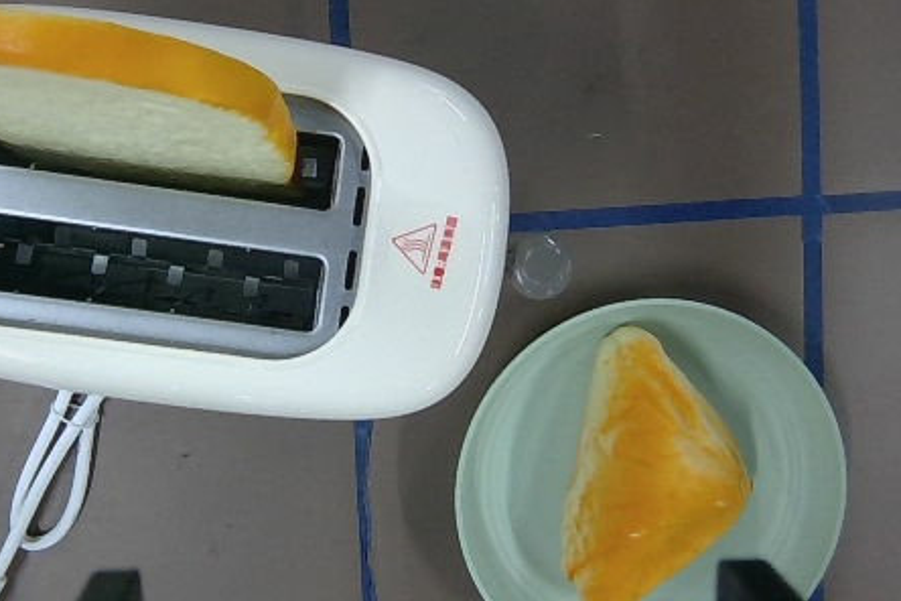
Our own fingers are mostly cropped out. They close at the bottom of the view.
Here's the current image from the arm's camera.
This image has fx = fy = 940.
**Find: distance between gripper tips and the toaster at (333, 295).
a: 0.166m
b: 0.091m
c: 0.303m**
a

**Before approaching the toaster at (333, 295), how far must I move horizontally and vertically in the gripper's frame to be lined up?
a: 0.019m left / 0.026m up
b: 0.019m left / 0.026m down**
a

